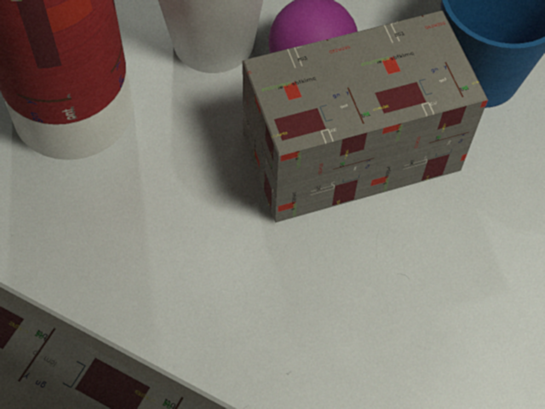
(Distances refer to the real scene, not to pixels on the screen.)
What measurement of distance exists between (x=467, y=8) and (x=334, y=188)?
0.154 meters

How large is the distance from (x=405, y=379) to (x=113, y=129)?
229mm

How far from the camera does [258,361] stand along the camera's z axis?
21.35 inches

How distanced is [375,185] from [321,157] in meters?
0.063

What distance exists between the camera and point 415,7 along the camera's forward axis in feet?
2.174

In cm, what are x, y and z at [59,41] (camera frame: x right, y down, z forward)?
(-11.0, -8.4, 50.1)

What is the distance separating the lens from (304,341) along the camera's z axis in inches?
21.59

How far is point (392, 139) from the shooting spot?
0.538 metres

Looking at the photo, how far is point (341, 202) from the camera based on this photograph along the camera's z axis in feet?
1.926

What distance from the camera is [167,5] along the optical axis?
0.576 m

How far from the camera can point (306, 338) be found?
21.62 inches

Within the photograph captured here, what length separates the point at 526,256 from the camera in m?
0.576

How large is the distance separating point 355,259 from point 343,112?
0.311ft

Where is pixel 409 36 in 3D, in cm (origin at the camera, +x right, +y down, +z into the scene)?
(7.7, -9.5, 55.2)

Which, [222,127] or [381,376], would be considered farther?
[222,127]

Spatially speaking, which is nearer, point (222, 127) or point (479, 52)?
point (479, 52)

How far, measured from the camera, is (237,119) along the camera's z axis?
24.29 inches

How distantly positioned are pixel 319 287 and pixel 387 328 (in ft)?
0.149

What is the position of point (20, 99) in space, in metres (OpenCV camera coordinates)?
(-0.142, -0.059, 0.550)

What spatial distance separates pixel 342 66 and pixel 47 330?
1.036m
